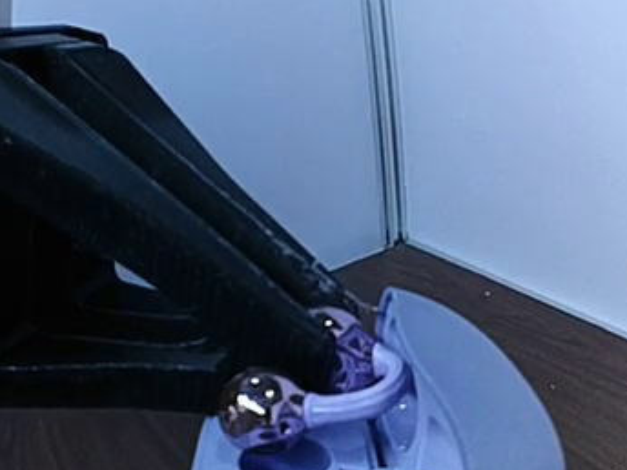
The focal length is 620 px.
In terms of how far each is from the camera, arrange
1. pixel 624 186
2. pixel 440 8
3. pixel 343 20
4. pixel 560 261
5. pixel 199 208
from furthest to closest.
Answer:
pixel 343 20 → pixel 440 8 → pixel 560 261 → pixel 624 186 → pixel 199 208

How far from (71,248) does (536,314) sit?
2.217 ft

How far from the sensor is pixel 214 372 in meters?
0.095

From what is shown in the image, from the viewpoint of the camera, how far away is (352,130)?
2.988ft

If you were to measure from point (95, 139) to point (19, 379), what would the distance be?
1.79 inches

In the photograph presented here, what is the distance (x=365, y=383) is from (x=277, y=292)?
20mm

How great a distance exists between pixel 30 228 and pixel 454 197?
0.799 meters

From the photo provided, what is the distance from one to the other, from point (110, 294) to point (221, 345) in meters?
0.045

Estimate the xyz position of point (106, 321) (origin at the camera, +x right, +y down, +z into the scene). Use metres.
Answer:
(-0.043, 0.018, 0.122)

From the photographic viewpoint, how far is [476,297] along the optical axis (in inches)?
30.16

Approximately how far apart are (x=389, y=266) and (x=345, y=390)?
30.85 inches

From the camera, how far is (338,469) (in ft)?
0.266

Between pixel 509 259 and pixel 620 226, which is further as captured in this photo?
pixel 509 259

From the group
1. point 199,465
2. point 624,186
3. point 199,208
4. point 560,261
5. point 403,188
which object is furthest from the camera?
point 403,188

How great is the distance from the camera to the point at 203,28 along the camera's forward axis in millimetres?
736

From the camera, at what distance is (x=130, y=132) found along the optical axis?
0.110 metres

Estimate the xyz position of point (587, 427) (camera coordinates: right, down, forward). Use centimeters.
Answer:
(25.6, 17.6, 51.6)

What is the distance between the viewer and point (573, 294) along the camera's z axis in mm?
720

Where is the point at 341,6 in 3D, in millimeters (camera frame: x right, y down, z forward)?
(43, -327, 846)

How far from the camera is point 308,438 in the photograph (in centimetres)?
9.0

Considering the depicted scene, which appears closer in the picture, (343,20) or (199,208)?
(199,208)

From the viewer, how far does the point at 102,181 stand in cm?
8.6

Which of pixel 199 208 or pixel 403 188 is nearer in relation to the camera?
pixel 199 208
